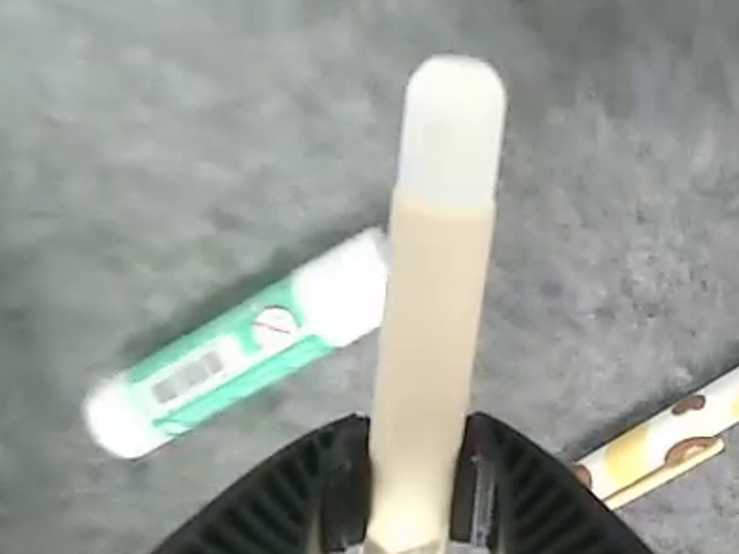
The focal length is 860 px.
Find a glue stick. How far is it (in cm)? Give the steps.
Pixel: (326, 305)
Opposite edges: (225, 312), (267, 386)
Span in the image = sqrt((267 - 225)**2 + (386 - 312)**2) = 85 px
Actual span ~ 2.1 cm
Depth = focal length * actual span / span in the image = 860 * 2.1 / 85 = 21.2 cm
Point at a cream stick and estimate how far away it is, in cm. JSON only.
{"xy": [670, 445], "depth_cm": 21.2}
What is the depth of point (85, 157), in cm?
21.3
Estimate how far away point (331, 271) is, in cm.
19.5
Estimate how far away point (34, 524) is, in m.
0.254
